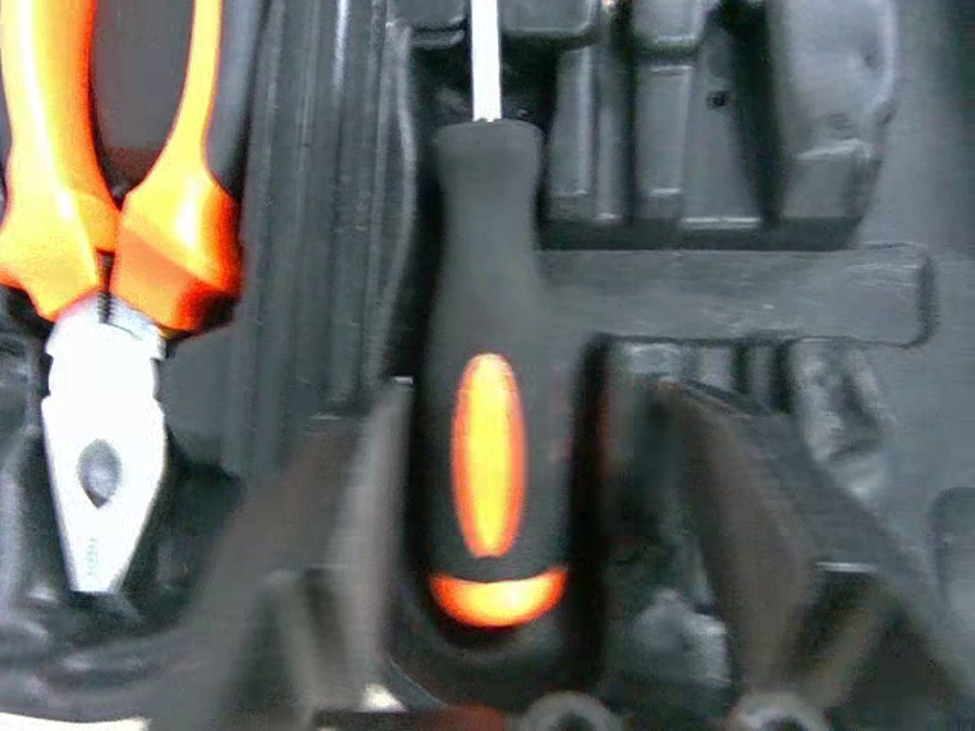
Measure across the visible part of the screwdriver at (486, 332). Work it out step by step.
Actual size: about 8.2 cm
Endpoints: (473, 121), (504, 625)
Apparent size = sqrt((504 - 473)^2 + (625 - 121)^2) = 505 px
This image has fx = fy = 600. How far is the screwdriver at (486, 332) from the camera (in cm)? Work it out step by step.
Depth = focal length * actual size / apparent size = 600 * 8.2 / 505 = 9.7 cm
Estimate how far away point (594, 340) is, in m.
0.109
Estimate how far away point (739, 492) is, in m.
0.077
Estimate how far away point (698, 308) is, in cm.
10.9
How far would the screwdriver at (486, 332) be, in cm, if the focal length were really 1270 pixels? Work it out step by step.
Depth = focal length * actual size / apparent size = 1270 * 8.2 / 505 = 20.6 cm
